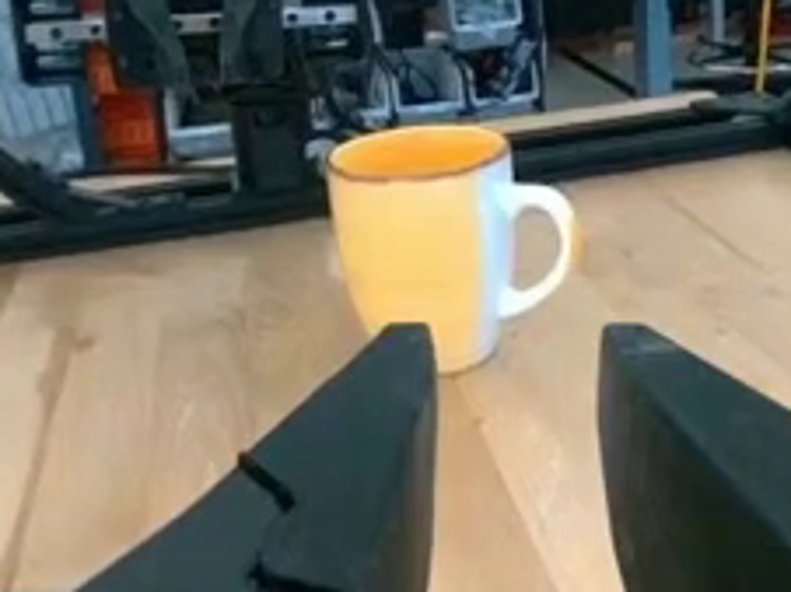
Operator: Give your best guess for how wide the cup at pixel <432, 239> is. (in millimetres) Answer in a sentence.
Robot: The true width of the cup at pixel <432, 239> is 117 mm.
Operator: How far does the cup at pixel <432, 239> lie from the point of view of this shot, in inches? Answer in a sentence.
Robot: Relative to the camera, the cup at pixel <432, 239> sits at a depth of 19.8 in.
